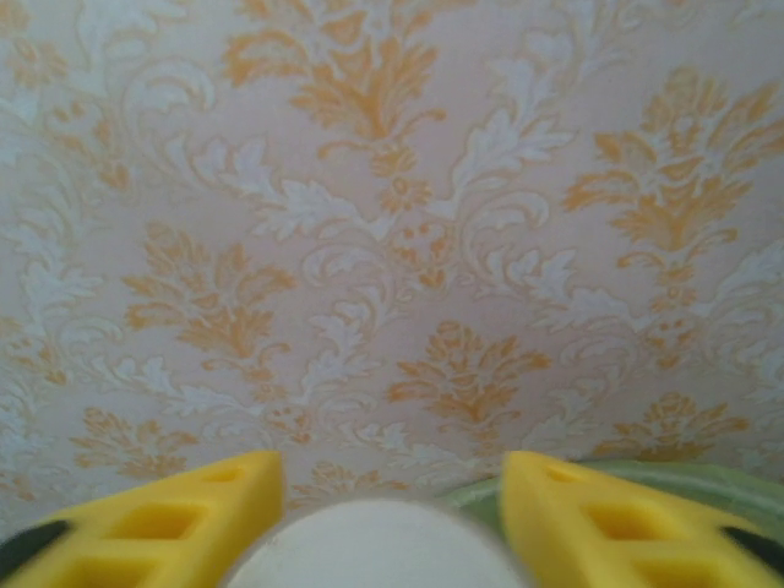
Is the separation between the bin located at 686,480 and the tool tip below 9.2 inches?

yep

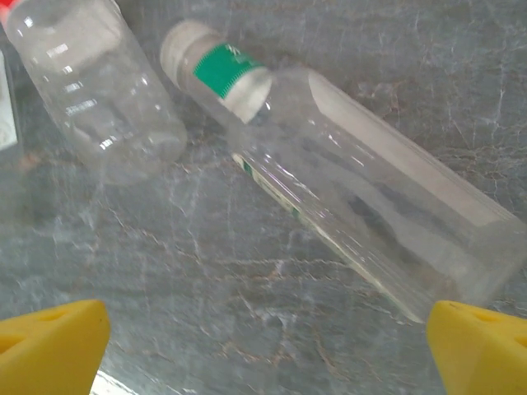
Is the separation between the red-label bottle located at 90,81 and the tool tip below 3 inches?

nope

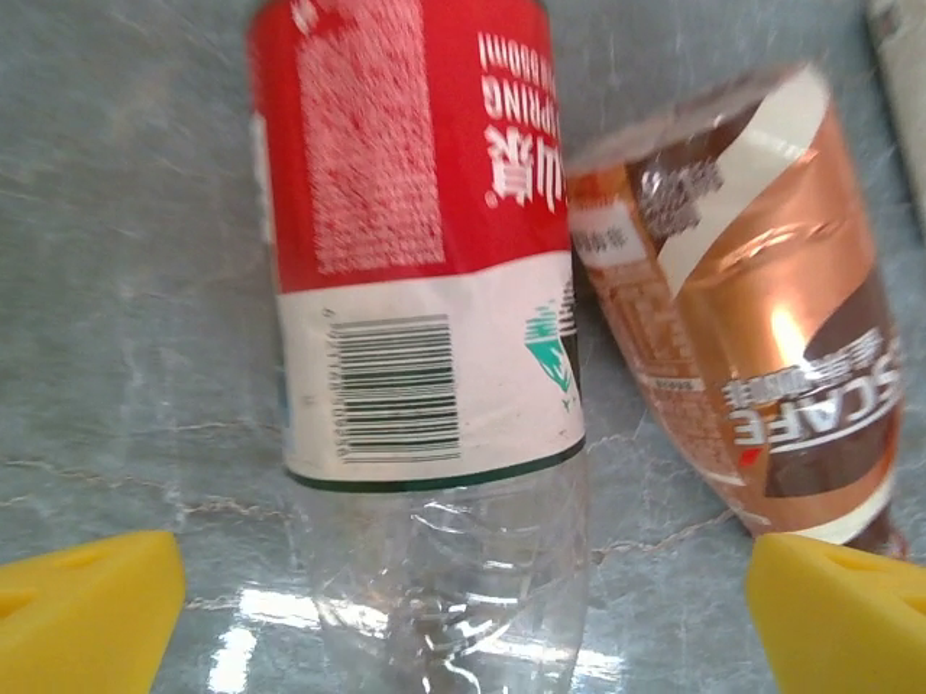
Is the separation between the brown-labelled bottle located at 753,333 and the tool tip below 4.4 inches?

yep

